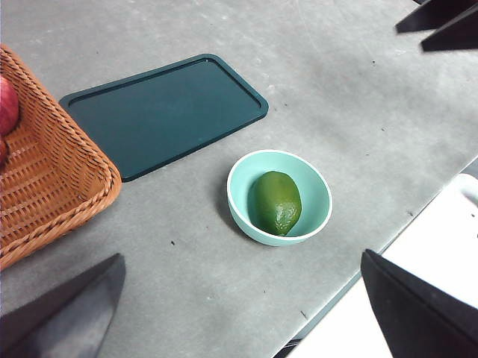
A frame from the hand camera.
Q1. If this photo were flipped left-to-right, on which side would the dark flat tray at pixel [160, 112] appear, right or left?
A1. right

Q2. If an object at the centre and the wicker basket at pixel [52, 187] were listed from right to left, would the wicker basket at pixel [52, 187] be listed after or before the centre object?
A2. after

Q3. Panning which way, left or right, would be a mistake if you want the wicker basket at pixel [52, 187] centred in the shot?
A3. right

Q4. To centre the dark flat tray at pixel [160, 112], which direction would be counterproductive to pan, right or left?
A4. right

